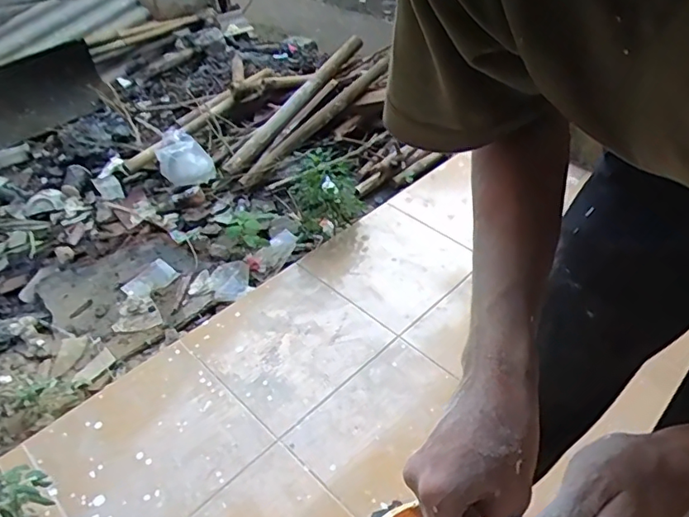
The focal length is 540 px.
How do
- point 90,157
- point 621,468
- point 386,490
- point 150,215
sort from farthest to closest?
point 90,157
point 150,215
point 386,490
point 621,468

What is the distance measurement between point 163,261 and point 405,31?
4.590 ft

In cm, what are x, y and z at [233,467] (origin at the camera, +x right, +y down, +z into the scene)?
(-23.2, 43.6, 112.4)

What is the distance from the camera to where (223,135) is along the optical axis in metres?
2.00

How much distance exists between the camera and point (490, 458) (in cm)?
31.2

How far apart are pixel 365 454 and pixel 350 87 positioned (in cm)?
138.5

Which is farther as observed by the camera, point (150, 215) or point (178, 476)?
point (150, 215)

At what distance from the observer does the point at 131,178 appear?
1853 millimetres

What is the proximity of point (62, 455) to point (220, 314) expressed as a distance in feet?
1.58

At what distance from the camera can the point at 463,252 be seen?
1.58 meters

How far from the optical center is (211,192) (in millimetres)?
1822

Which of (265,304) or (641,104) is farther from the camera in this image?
(265,304)

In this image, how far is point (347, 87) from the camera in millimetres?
2033

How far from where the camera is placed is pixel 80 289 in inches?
59.03

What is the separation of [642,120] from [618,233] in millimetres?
290

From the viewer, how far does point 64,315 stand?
1.44 meters

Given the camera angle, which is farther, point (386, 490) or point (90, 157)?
point (90, 157)

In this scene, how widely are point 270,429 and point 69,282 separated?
76.2 cm

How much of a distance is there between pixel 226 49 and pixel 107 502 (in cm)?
206.4

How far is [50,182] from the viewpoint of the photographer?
5.886 ft

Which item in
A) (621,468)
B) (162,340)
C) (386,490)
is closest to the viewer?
(621,468)

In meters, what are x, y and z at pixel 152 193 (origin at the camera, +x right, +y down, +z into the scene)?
(-0.642, -0.217, 1.799)

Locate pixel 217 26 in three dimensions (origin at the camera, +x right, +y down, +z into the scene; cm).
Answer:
(-63.2, -115.4, 268.0)
